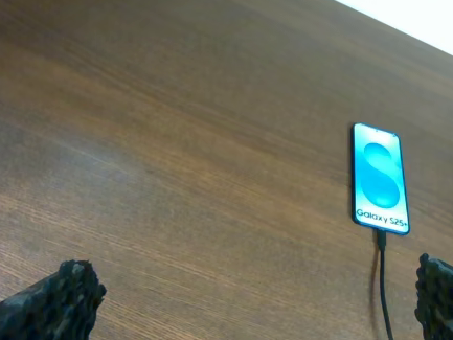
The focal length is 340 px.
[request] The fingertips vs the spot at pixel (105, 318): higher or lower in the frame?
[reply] Higher
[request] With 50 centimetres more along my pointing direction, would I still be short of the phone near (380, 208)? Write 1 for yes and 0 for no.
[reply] 0
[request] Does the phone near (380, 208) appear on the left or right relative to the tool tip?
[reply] Right
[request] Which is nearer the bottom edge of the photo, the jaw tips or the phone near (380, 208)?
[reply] The jaw tips
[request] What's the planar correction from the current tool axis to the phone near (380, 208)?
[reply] 14.9 centimetres right, then 17.0 centimetres down
